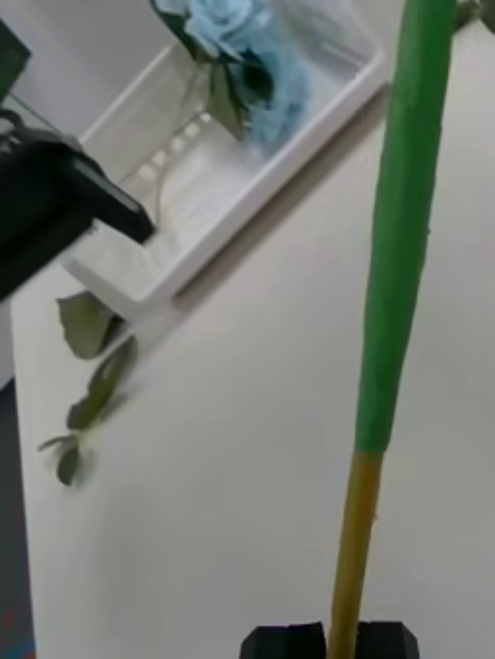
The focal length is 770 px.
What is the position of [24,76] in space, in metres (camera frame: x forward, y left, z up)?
(2.229, 0.649, 0.742)

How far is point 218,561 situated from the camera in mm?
519

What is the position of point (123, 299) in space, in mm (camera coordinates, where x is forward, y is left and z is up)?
(715, 113, 29)

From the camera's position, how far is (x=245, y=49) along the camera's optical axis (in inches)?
28.79

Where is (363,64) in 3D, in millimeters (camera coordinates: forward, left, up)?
(738, -116, 265)

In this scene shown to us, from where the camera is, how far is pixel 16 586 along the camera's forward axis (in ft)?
7.300

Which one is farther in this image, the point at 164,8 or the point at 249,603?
the point at 164,8

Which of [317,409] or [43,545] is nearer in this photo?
[317,409]

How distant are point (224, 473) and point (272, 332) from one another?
12.1 cm

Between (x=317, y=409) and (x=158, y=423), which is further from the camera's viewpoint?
(x=158, y=423)

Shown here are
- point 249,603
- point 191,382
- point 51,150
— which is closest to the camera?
point 51,150

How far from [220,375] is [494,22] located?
0.385m

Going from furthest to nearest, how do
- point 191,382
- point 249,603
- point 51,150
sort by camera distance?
point 191,382 > point 249,603 > point 51,150

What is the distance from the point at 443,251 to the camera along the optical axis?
0.525 meters

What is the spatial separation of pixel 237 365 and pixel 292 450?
0.119 metres

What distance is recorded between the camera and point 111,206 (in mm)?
374

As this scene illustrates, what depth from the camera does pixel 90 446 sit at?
71.8cm

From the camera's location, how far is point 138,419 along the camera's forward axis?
684 millimetres

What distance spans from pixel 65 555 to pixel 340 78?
516 millimetres

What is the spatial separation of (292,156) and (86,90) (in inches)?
70.41

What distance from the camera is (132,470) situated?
64.9cm

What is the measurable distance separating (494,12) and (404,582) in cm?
48.7

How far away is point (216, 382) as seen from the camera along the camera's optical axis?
63.4 centimetres
